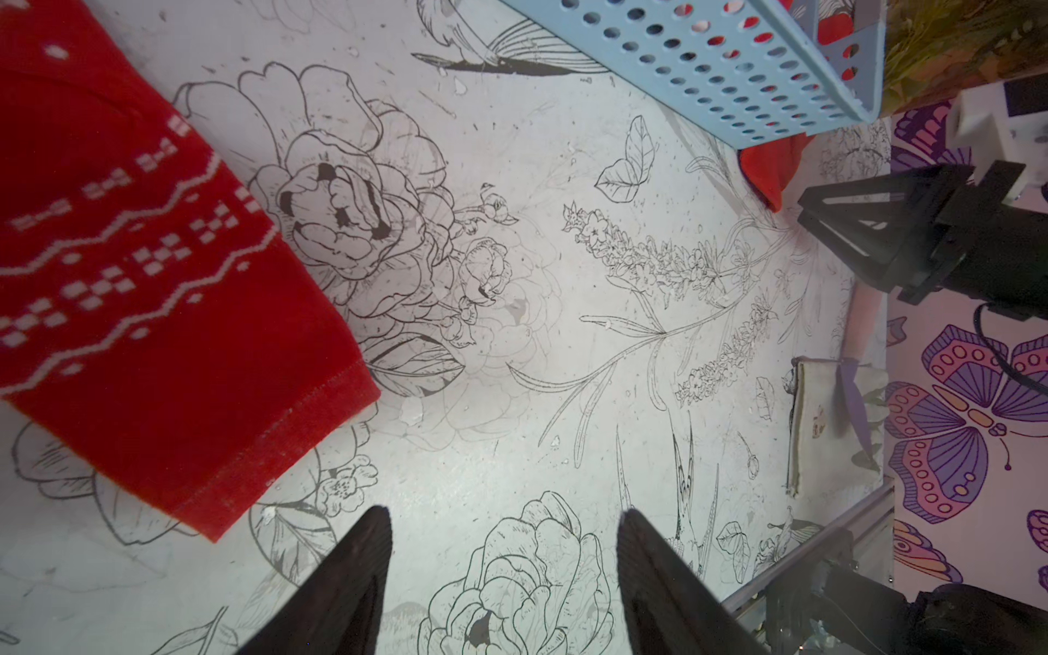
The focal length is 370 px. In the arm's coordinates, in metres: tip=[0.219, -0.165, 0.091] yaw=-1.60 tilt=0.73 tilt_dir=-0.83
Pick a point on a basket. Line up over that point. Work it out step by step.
Basket: pixel (733, 62)
Going straight down, the gripper lands at: (406, 444)
Gap right in the picture ~ 0.160 m
Gap up in the picture ~ 0.184 m
Picture right, in the arm's axes = (cos(yaw), sin(yaw)) = (cos(-1.60), sin(-1.60)) = (-0.029, -1.000)
Picture up, in the arm's axes = (-sin(yaw), cos(yaw)) = (1.000, -0.029)
Move = gap right * picture right + gap up * picture up = 0.160 * (-0.029, -1.000) + 0.184 * (1.000, -0.029) = (0.179, -0.165) m
Goal = tip + move = (0.219, -0.165) + (0.179, -0.165) = (0.398, -0.330) m
Distance to move = sqrt(0.179**2 + (-0.165)**2) = 0.243 m
Lined up before moving (within 0.02 m)? 0.243 >= 0.02, so no
